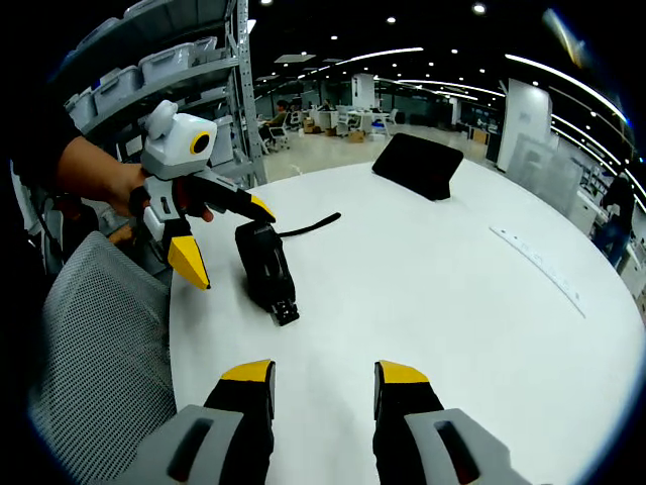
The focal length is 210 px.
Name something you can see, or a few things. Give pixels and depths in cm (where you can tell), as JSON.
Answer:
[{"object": "tape measure", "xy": [263, 265], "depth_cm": 23.0}, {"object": "grey mesh chair", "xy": [92, 354]}]

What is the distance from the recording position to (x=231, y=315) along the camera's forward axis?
0.751ft

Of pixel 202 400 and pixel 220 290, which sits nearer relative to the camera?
pixel 202 400

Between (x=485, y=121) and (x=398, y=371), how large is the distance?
19.800ft

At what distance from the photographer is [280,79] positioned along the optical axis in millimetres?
4167

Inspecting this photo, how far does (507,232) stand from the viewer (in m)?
0.31

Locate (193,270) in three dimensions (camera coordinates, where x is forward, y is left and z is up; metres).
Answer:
(0.153, 0.109, -0.012)

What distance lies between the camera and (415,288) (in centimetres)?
24.0

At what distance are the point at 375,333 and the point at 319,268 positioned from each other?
11.5 cm

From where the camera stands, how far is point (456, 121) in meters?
4.20

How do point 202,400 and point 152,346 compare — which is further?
point 152,346

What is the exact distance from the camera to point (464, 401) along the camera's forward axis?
13.4 centimetres

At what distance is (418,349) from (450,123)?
645.9 centimetres

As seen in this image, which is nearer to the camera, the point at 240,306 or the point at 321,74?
the point at 240,306

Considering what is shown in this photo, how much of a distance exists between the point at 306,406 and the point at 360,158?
3.14 m

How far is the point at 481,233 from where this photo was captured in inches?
12.17

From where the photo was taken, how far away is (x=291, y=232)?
34.4 centimetres

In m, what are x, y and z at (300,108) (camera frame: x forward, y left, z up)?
(4.576, 0.634, 3.822)
